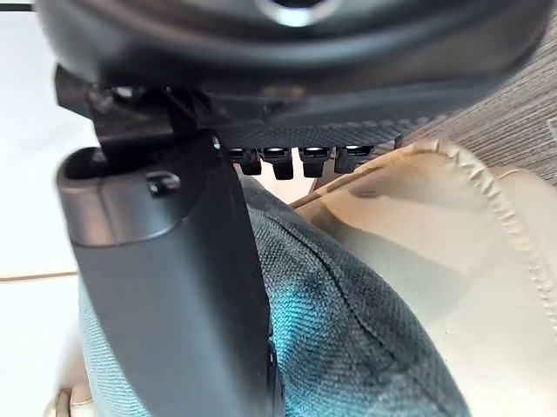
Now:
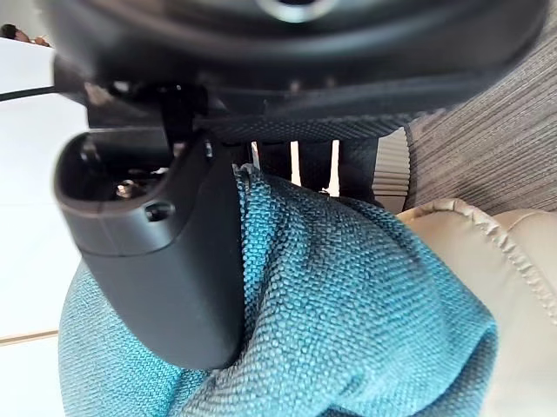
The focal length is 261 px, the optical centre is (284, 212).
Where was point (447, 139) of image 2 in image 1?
hidden
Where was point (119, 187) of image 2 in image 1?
moved
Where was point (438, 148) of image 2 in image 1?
hidden
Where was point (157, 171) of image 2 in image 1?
moved
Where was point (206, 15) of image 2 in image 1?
on the gripper
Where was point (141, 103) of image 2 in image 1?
on the gripper
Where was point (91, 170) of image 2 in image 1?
on the gripper
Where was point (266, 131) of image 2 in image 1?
on the gripper
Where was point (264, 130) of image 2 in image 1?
on the gripper
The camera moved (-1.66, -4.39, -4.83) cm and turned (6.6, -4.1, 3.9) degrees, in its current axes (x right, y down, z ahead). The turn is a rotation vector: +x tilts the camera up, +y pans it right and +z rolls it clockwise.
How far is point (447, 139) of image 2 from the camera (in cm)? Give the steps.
In image 1: hidden, so can't triangulate
Depth ≈ 63.0 cm
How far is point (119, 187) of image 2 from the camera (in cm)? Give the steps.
In image 1: it moved, so can't triangulate
Depth ≈ 5.1 cm
